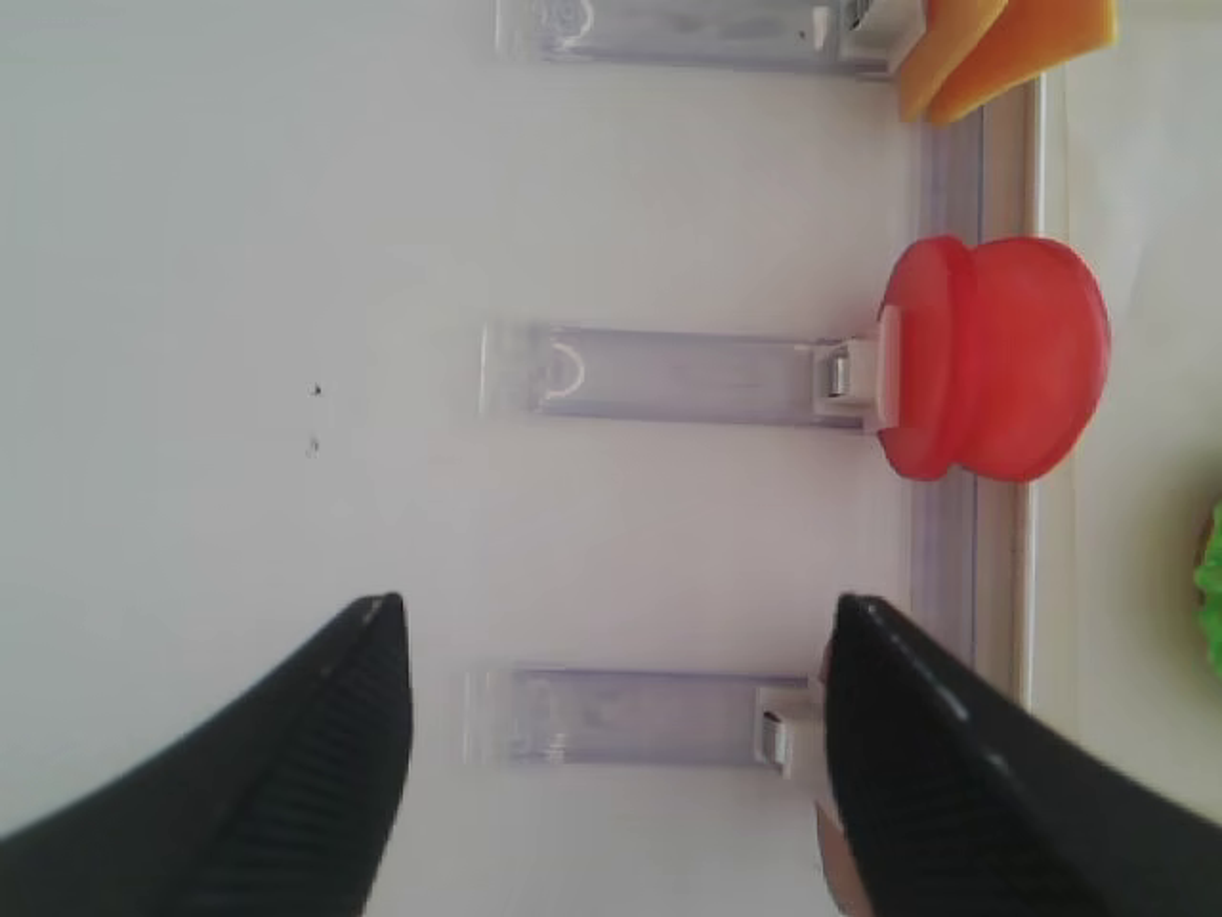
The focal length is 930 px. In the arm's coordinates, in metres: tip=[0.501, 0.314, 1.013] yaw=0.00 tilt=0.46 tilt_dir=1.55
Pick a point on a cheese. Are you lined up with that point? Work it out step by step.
Cheese: pixel (1033, 37)
Going straight down, the gripper lands at: (604, 541)
Offset right in the image ≈ 0.138 m
Offset up in the image ≈ 0.163 m
Image right, in the arm's axes = (cos(yaw), sin(yaw)) = (cos(0.00), sin(0.00)) = (1.000, 0.000)
Image up, in the arm's axes = (-sin(yaw), cos(yaw)) = (0.000, 1.000)
Move = offset right × image right + offset up × image up = 0.138 × (1.000, 0.000) + 0.163 × (0.000, 1.000) = (0.138, 0.163) m
Goal = tip + move = (0.501, 0.314) + (0.138, 0.163) = (0.639, 0.477) m
Length of the move = √(0.138² + 0.163²) = 0.214 m
Lined up (within 0.02 m)? 0.214 ≥ 0.02, so no
